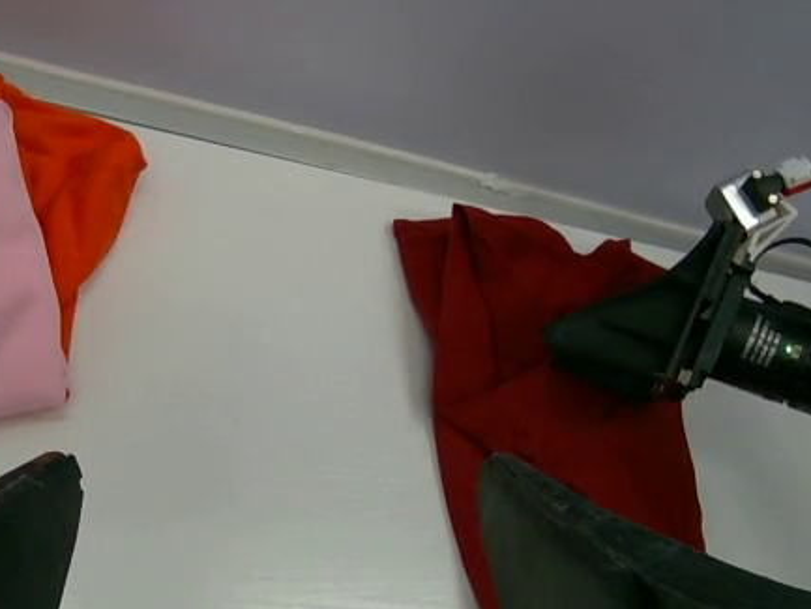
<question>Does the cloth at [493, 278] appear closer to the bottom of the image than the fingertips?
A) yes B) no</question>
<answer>B</answer>
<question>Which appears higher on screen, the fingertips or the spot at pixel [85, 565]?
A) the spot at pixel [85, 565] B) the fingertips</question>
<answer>B</answer>
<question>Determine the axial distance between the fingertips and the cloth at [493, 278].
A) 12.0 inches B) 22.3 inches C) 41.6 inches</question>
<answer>A</answer>
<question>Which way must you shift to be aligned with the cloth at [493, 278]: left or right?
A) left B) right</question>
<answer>B</answer>
